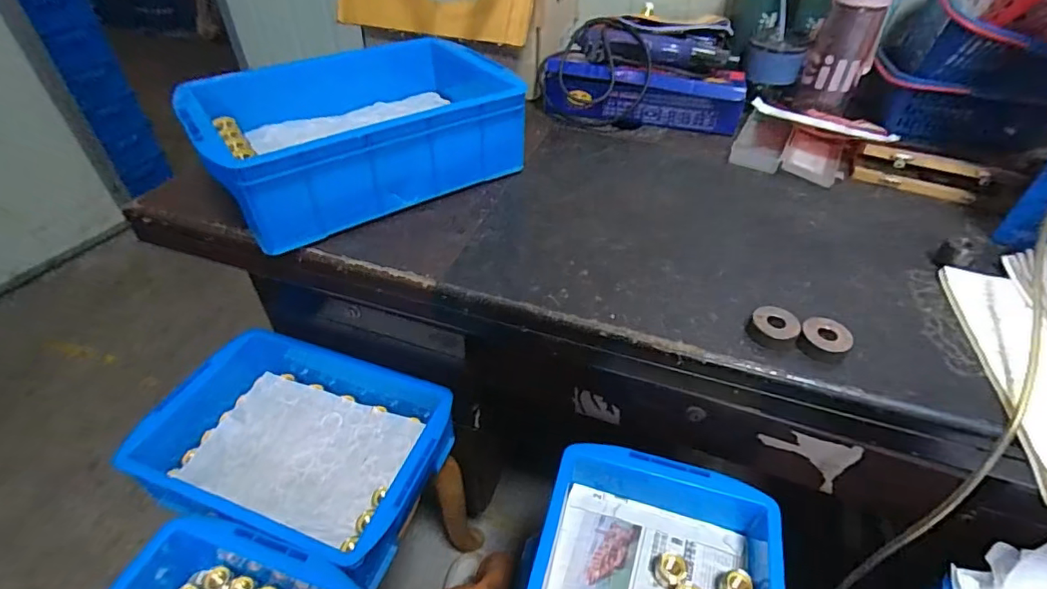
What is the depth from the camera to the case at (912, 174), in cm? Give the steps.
Edge pixels: (853, 157), (983, 188)
Actual size parallel to the image plane ≈ 16.8 cm
Size in pixels = sqrt((983 - 853)^2 + (188 - 157)^2) = 134 px
Focal length ≈ 510 px
Distance from the camera = focal length * actual size / size in pixels = 510 * 16.8 / 134 = 63.9 cm
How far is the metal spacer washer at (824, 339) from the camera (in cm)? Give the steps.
Edge pixels: (802, 337), (854, 337)
Actual size parallel to the image plane ≈ 4.6 cm
Size in pixels = 854 - 802 = 52 px
Distance from the camera = focal length * actual size / size in pixels = 510 * 4.6 / 52 = 45.1 cm
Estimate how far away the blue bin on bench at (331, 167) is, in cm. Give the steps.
Edge pixels: (195, 150), (525, 85)
Actual size parallel to the image plane ≈ 42.3 cm
Size in pixels = sqrt((525 - 195)^2 + (150 - 85)^2) = 336 px
Distance from the camera = focal length * actual size / size in pixels = 510 * 42.3 / 336 = 64.2 cm
